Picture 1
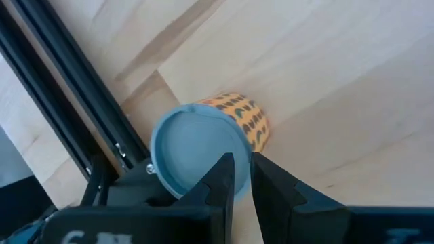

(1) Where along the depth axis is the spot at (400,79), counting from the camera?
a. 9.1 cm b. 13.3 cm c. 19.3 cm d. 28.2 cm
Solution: b. 13.3 cm
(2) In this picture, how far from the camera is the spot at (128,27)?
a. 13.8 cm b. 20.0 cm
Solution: b. 20.0 cm
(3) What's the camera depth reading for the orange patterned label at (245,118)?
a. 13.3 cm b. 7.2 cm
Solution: a. 13.3 cm
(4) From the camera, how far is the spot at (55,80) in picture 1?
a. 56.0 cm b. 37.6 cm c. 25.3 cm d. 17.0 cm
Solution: c. 25.3 cm
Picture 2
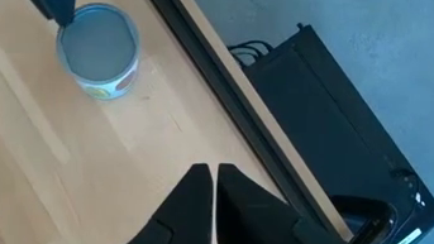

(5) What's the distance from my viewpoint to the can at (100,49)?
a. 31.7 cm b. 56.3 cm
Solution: a. 31.7 cm
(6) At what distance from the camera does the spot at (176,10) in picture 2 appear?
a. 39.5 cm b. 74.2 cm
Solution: a. 39.5 cm
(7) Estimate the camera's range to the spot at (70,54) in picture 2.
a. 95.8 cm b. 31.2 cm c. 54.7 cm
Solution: b. 31.2 cm
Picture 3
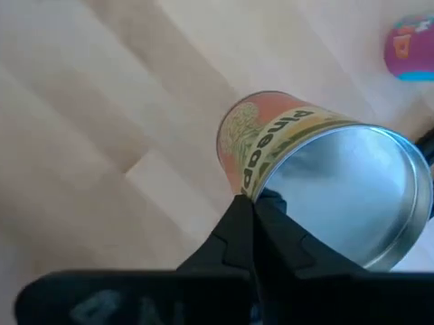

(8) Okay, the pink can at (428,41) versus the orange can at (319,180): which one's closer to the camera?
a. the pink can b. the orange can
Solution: b. the orange can
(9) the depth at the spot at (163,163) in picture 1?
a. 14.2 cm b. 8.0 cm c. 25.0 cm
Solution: a. 14.2 cm
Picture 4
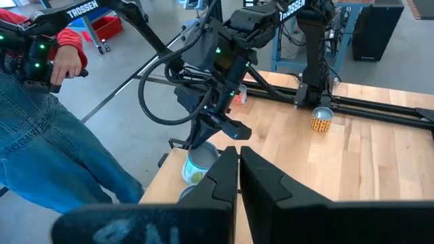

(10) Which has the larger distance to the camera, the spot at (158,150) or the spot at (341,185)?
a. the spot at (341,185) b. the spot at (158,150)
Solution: b. the spot at (158,150)
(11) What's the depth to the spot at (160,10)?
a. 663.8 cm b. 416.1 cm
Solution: b. 416.1 cm
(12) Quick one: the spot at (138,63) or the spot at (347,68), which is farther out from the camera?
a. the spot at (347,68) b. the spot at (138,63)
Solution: b. the spot at (138,63)
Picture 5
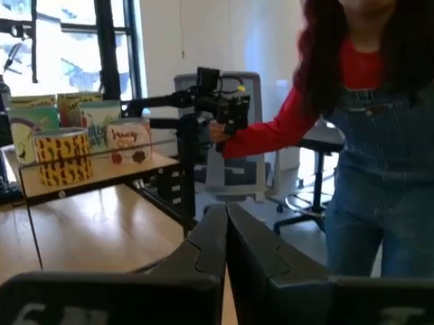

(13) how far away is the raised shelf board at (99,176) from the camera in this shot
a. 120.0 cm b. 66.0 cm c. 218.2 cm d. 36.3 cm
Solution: d. 36.3 cm
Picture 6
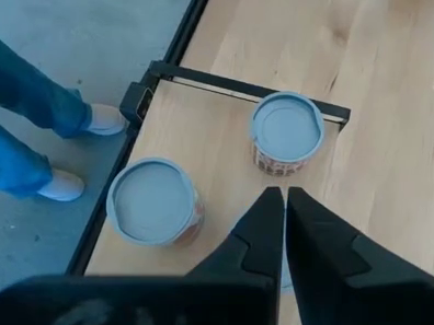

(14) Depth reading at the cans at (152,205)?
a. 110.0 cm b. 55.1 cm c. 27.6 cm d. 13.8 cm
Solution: c. 27.6 cm
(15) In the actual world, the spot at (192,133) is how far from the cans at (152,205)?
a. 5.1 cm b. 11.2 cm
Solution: b. 11.2 cm
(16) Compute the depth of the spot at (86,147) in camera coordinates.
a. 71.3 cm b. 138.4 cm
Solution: b. 138.4 cm
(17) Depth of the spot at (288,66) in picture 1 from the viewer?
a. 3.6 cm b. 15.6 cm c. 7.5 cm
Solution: b. 15.6 cm
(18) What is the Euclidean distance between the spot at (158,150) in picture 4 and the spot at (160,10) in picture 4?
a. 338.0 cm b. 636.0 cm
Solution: a. 338.0 cm
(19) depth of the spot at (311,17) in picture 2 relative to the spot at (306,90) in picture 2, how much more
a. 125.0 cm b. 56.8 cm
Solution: b. 56.8 cm
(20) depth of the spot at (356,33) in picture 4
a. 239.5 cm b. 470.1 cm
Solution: a. 239.5 cm
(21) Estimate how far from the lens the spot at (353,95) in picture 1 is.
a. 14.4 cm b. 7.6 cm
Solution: a. 14.4 cm
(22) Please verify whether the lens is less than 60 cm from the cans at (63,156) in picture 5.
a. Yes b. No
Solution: a. Yes
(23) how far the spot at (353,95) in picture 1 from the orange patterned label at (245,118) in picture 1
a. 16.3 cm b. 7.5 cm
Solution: b. 7.5 cm
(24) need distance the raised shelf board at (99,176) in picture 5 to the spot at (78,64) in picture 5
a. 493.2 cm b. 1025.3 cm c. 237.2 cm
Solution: c. 237.2 cm
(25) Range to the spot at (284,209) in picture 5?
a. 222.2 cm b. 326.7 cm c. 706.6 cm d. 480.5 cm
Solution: a. 222.2 cm
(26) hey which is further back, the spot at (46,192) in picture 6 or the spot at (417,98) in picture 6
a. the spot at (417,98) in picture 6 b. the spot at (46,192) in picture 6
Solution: b. the spot at (46,192) in picture 6
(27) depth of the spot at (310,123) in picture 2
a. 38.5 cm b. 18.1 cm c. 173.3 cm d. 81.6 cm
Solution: d. 81.6 cm
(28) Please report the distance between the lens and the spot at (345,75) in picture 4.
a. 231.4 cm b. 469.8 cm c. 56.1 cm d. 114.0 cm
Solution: a. 231.4 cm
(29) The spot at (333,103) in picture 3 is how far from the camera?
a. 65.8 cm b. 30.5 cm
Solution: b. 30.5 cm
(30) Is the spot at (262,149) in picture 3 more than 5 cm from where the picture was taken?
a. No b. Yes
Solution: b. Yes
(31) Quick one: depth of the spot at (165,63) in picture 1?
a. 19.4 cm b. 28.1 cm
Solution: a. 19.4 cm
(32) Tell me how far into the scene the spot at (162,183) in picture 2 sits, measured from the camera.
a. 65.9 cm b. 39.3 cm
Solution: b. 39.3 cm
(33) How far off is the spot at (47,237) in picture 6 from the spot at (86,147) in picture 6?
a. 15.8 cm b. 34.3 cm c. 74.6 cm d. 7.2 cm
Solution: b. 34.3 cm
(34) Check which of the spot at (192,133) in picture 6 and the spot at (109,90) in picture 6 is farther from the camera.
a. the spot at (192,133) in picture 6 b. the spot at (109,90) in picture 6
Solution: b. the spot at (109,90) in picture 6
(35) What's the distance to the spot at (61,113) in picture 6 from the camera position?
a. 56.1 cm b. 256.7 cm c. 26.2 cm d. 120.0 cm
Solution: d. 120.0 cm
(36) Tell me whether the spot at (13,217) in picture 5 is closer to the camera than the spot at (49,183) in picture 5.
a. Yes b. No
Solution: b. No
